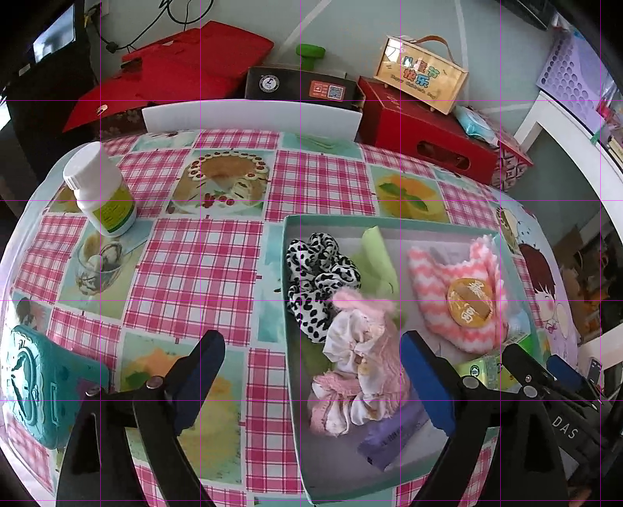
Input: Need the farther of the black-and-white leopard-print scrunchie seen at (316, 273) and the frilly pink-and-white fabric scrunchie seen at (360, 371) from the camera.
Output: black-and-white leopard-print scrunchie
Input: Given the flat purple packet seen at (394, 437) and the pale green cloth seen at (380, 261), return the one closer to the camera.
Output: flat purple packet
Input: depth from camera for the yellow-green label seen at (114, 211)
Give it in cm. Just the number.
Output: 17.5
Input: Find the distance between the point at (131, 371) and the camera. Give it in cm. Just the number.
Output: 14.6
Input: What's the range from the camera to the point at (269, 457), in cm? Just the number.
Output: 13.6
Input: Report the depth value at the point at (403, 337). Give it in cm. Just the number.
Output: 10.4
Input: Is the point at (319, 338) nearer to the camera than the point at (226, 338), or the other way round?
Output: point at (319, 338)
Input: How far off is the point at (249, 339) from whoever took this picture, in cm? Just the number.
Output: 17.9
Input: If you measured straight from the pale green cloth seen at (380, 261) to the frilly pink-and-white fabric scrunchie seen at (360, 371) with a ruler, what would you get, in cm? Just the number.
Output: 10.6
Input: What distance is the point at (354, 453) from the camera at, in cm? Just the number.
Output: 14.2
